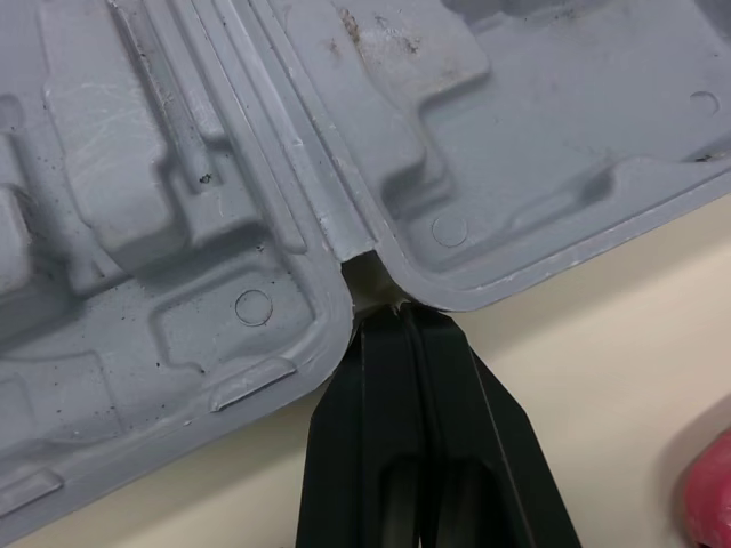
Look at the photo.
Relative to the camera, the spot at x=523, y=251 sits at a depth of 84 mm.
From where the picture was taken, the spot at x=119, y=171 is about 86 mm away.
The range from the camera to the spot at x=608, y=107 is 109 mm.
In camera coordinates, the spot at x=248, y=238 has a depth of 94 mm.
